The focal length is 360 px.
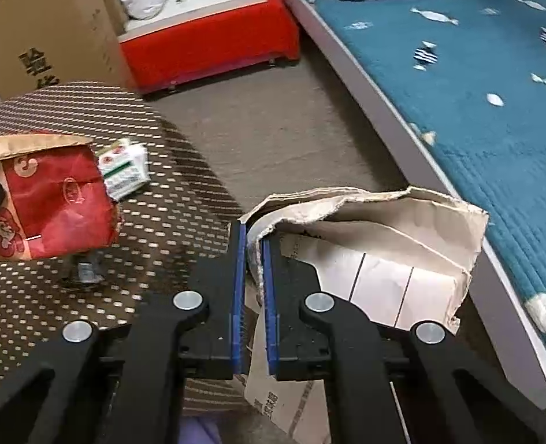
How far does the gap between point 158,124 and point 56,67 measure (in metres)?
0.937

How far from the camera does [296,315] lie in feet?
0.278

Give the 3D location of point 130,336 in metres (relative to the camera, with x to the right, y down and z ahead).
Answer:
(-0.030, 0.027, 0.071)

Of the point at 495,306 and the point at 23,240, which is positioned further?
the point at 495,306

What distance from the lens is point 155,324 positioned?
0.250 feet

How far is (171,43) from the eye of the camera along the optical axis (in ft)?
4.418

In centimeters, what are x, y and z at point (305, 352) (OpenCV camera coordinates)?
(0.7, 2.9, 7.4)

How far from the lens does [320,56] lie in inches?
63.35

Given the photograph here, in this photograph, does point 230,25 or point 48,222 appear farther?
point 230,25

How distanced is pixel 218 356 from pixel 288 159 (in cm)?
121.4

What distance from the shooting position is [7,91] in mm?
974

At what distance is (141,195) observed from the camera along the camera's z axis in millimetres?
315

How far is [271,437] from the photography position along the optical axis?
765mm

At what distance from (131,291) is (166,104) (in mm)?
1479

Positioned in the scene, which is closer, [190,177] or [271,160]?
[190,177]

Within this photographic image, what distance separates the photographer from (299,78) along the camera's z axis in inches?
60.11

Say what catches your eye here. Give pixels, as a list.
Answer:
- torn paper sack [374,250]

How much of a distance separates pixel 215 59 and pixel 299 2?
0.465 metres
